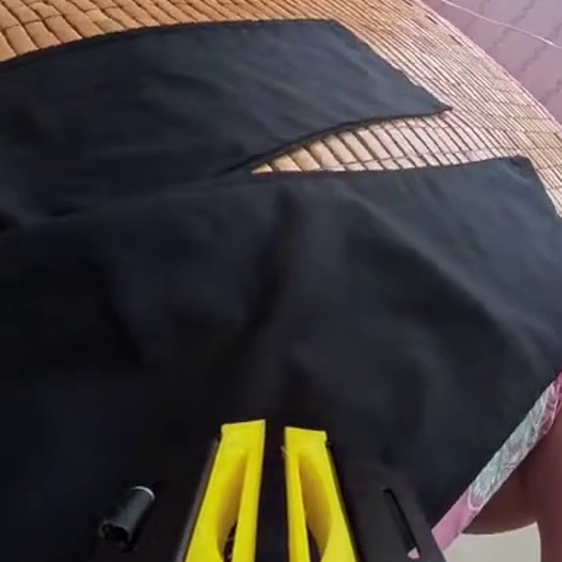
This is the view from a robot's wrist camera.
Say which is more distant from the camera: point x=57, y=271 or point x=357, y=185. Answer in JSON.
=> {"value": "point x=357, y=185"}
